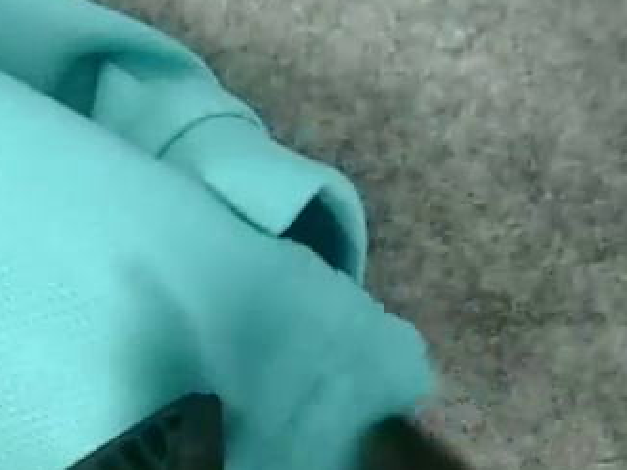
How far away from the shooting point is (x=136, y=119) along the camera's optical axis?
128 millimetres

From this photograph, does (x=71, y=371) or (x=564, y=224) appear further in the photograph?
(x=564, y=224)

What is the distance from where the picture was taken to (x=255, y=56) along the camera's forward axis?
0.137 m

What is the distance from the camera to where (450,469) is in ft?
0.370

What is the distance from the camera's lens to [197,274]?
12.4cm

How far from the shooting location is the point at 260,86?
137 millimetres

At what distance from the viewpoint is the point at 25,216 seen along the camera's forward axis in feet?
0.396

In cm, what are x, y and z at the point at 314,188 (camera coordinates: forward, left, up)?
(12.1, 0.0, 0.7)

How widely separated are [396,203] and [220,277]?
0.035 metres

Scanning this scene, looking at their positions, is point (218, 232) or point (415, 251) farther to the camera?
point (415, 251)

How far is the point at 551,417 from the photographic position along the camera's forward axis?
151 mm

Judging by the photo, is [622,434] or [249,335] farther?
[622,434]

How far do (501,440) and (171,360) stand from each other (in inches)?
2.44

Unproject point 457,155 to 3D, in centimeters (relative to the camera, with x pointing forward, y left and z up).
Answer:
(14.2, -2.3, 1.3)

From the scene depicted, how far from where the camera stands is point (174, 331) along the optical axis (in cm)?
12.6

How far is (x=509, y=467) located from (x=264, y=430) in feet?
0.159

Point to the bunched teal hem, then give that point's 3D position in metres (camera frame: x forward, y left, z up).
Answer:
(310,379), at (0.129, 0.000, -0.022)

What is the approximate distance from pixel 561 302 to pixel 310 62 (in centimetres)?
5.9
